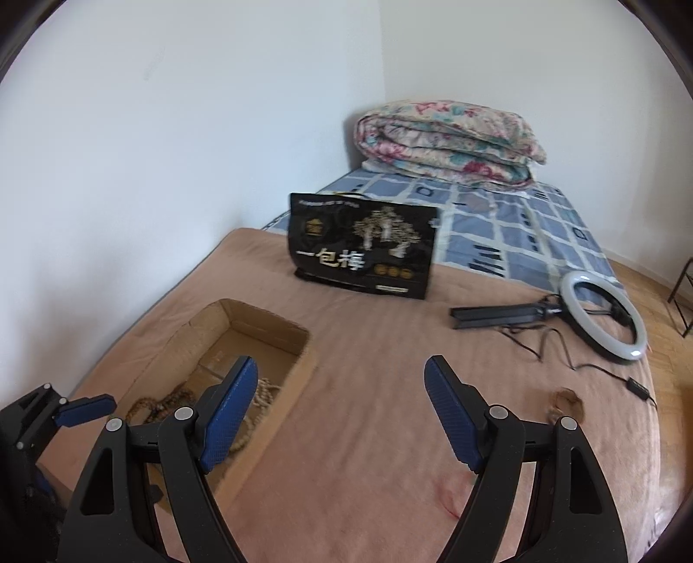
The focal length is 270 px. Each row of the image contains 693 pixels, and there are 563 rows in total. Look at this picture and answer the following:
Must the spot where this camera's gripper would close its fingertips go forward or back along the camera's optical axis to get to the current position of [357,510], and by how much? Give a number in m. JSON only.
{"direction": "forward", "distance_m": 0.062}

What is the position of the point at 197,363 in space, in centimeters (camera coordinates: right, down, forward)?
(-20.4, 10.7, 33.0)

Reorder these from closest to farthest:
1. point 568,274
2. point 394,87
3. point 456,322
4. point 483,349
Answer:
point 483,349 → point 456,322 → point 568,274 → point 394,87

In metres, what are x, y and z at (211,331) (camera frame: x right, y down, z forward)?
(-0.188, 0.063, 0.352)

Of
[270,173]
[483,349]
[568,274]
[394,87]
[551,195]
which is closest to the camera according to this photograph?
[483,349]

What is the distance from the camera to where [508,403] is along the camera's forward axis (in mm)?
260

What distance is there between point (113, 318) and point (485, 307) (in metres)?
0.65

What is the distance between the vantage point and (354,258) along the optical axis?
1.343 ft

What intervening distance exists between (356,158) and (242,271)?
2.733 ft

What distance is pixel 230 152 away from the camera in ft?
1.71

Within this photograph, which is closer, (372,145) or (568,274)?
(568,274)

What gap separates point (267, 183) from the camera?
667mm

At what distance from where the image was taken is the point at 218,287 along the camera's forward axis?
18.37 inches

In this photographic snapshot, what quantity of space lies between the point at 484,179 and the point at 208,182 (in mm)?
905

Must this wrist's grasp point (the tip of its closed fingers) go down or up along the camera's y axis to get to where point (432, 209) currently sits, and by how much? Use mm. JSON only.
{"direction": "up", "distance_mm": 144}

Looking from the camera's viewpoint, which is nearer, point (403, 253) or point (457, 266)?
point (403, 253)

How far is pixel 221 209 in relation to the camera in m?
0.56

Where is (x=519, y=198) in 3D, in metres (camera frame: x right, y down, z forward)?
(0.662, -0.332, 0.791)

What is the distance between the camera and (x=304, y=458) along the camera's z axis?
0.24 meters

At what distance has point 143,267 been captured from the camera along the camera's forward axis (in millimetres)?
410

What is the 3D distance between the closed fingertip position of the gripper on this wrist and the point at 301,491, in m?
0.19

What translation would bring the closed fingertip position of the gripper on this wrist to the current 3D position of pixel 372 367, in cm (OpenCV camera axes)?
(3.8, 6.4, 19.7)

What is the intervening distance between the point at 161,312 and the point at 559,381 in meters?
0.67

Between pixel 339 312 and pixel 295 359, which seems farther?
pixel 339 312

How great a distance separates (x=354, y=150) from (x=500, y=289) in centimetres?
89.3

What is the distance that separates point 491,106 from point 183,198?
1385mm

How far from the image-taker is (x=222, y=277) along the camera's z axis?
48.9 centimetres
